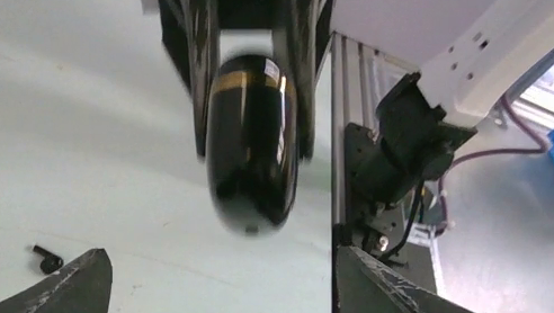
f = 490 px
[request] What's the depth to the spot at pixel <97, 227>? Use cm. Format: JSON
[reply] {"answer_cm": 41.2}
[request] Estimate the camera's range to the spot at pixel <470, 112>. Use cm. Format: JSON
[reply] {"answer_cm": 46.2}
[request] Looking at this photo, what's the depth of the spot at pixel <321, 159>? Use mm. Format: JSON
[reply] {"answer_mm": 598}
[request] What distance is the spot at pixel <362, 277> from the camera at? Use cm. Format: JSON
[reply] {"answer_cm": 12.1}
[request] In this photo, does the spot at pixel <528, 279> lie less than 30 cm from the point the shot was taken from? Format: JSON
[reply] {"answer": false}
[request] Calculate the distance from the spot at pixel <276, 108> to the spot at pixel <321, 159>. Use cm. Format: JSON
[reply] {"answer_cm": 48.4}
